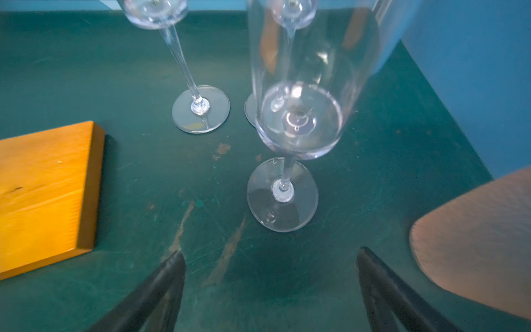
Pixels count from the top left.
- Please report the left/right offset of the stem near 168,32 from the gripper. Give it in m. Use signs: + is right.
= -0.079
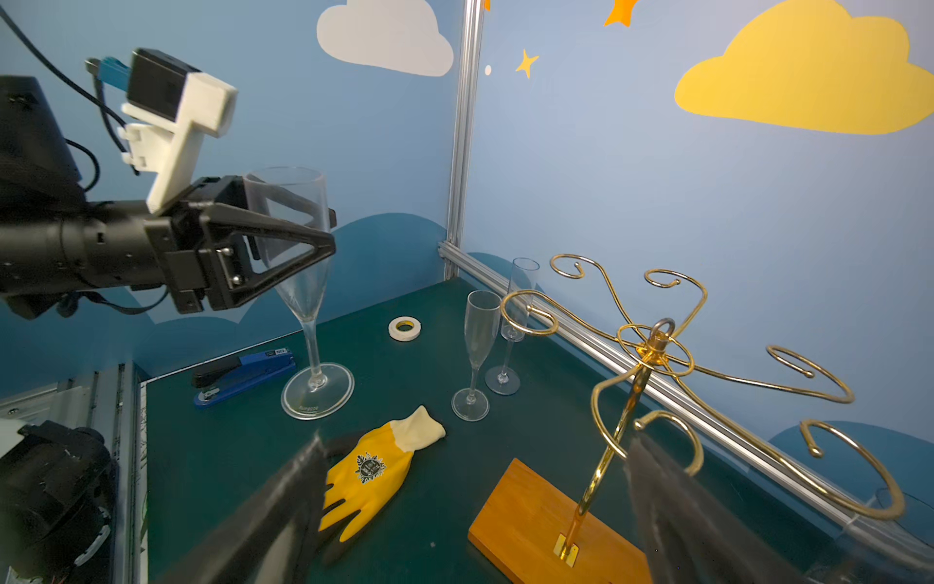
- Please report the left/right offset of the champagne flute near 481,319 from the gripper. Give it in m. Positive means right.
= +0.017
